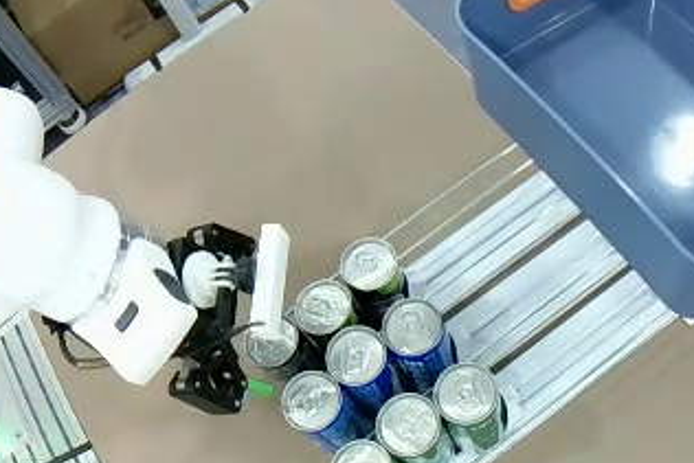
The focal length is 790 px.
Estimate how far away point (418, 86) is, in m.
0.906
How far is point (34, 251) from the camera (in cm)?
42.5
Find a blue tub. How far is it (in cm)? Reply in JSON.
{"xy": [684, 104], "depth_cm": 57.7}
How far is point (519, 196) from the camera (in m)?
0.833
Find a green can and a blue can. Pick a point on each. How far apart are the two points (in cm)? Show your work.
Green can: pixel (468, 398), depth ≈ 62.9 cm
Blue can: pixel (413, 332), depth ≈ 65.2 cm
Gap across the image ≈ 6.9 cm
Depth gap = 65.2 - 62.9 = 2.3 cm
Straight-line distance = sqrt(gap across the image^2 + depth gap^2) = sqrt(6.9^2 + 2.3^2) = 7.3 cm
